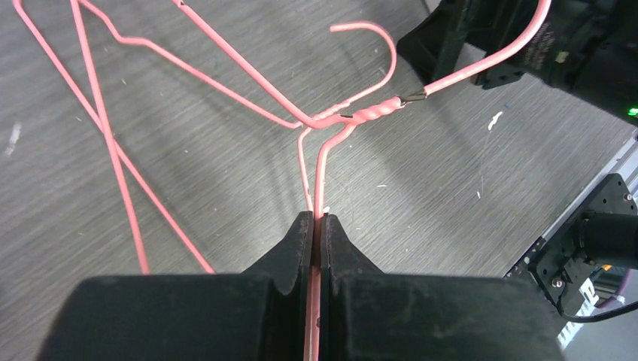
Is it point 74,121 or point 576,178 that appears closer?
point 74,121

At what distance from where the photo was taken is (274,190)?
28.8 centimetres

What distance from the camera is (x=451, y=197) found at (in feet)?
1.154

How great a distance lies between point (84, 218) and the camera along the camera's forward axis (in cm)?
24.0

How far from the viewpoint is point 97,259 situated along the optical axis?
24.1 centimetres

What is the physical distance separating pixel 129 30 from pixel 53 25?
50mm

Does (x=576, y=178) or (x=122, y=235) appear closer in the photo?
(x=122, y=235)

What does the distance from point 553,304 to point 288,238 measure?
1.386 ft

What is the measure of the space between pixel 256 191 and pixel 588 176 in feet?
1.443

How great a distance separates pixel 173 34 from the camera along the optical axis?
0.871 feet

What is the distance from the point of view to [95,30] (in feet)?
0.811

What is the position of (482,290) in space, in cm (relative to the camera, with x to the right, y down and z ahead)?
(1.7, 1.1, 3.3)

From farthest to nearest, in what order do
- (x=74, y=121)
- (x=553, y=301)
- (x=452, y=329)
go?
(x=553, y=301) > (x=74, y=121) > (x=452, y=329)

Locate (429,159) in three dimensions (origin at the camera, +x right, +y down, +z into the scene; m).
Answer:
(0.118, -0.025, 0.344)

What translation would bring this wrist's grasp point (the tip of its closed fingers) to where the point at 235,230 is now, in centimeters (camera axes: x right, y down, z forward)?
(-6.8, 2.3, 12.6)

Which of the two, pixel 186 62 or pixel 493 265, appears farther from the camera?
pixel 493 265

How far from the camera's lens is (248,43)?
0.937ft

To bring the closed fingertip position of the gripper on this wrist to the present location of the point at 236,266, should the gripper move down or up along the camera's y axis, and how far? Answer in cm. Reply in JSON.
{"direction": "down", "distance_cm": 5.3}

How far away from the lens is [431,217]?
13.47 inches

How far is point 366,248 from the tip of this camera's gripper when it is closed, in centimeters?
17.9

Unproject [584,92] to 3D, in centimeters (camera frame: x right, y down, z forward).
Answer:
(18.0, -6.1, 21.8)

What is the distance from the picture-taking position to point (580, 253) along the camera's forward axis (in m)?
0.397

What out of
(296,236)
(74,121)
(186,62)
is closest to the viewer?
(296,236)

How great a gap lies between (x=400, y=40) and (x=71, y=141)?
300 millimetres

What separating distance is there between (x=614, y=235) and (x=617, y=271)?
0.104 metres

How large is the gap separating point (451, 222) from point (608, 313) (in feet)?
0.670

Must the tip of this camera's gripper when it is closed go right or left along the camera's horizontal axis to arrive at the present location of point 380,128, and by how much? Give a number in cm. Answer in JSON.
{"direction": "right", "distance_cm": 6.4}
